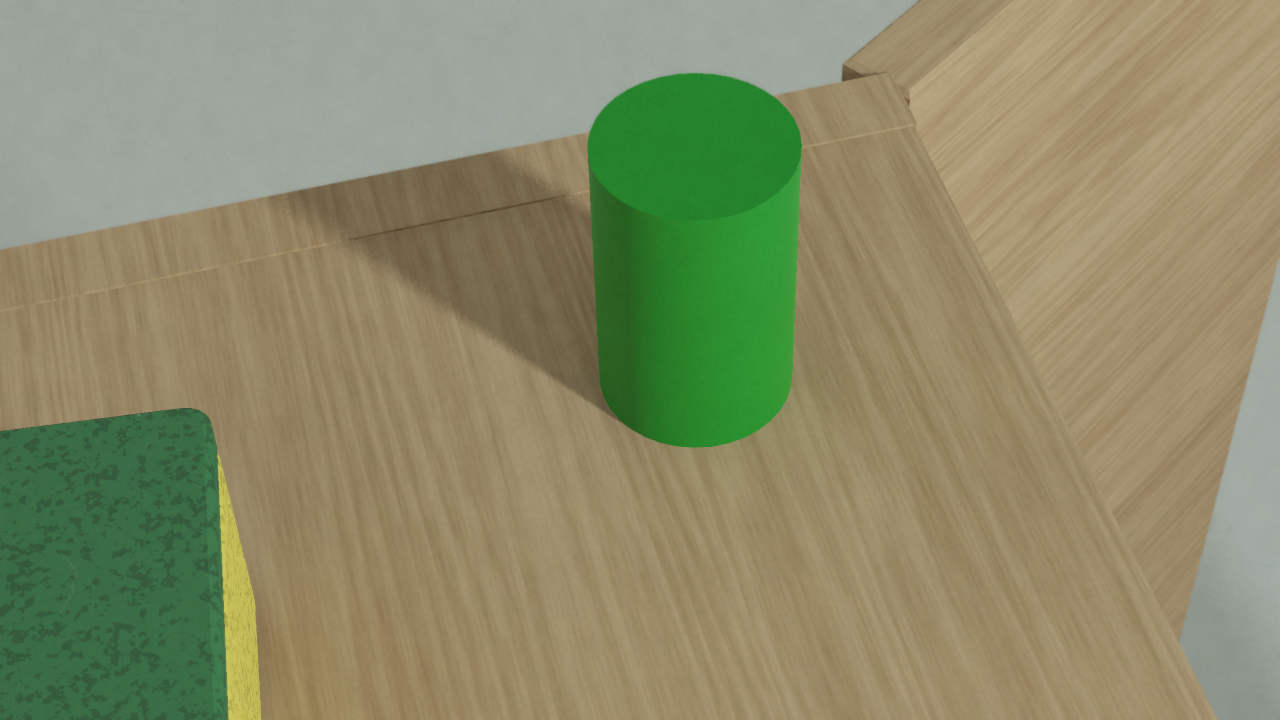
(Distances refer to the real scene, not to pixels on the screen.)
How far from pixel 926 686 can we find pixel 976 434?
44mm

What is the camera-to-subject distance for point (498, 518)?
0.33m

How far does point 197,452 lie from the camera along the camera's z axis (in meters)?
0.29

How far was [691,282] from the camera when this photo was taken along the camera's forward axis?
1.022ft

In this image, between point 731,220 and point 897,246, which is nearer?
point 731,220

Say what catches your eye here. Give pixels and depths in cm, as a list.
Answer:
- cylinder (695, 256): 30.8 cm

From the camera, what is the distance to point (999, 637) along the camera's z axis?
31.5 centimetres

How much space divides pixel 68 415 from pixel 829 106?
131mm

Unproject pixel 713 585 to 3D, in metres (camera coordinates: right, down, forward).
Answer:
(0.010, 0.031, 0.321)

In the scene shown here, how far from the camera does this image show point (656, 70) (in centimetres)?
220.9

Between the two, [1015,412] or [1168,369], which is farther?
[1168,369]

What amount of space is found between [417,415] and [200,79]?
193.0 cm

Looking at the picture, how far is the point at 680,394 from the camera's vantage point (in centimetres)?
32.9

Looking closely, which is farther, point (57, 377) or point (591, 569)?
point (57, 377)

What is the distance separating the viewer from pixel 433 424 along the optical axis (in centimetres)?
34.1

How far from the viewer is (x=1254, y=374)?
1944mm

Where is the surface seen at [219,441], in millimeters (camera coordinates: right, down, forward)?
(-61, 12, 340)

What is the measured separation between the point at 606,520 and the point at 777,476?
25mm
